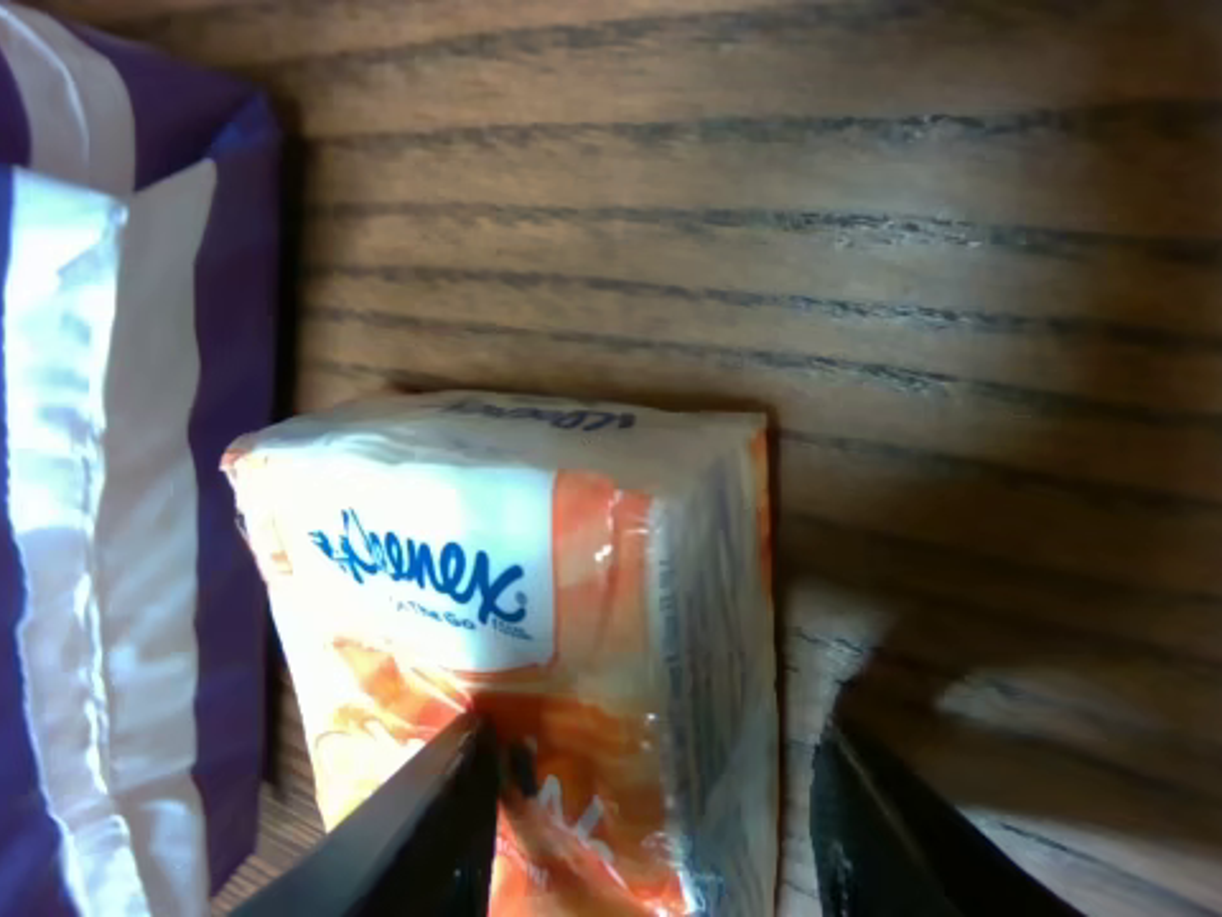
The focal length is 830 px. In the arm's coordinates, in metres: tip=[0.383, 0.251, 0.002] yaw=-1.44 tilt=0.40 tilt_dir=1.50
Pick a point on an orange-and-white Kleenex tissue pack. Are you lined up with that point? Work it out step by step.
Orange-and-white Kleenex tissue pack: at (510, 543)
Where the gripper would land: (650, 758)
Error right in the image ≈ -0.008 m
Error up in the image ≈ 0.032 m
Image right, in the arm's axes = (cos(yaw), sin(yaw)) = (cos(-1.44), sin(-1.44)) = (0.130, -0.991)
Image up, in the arm's axes = (-sin(yaw), cos(yaw)) = (0.991, 0.130)
Move = error right · image right + error up · image up = -0.008 · (0.130, -0.991) + 0.032 · (0.991, 0.130) = (0.031, 0.012) m
New position = tip + move = (0.383, 0.251) + (0.031, 0.012) = (0.414, 0.263) m
Length of the move = √(0.031² + 0.012²) = 0.033 m
Lined up (within 0.02 m)? 0.033 ≥ 0.02, so no
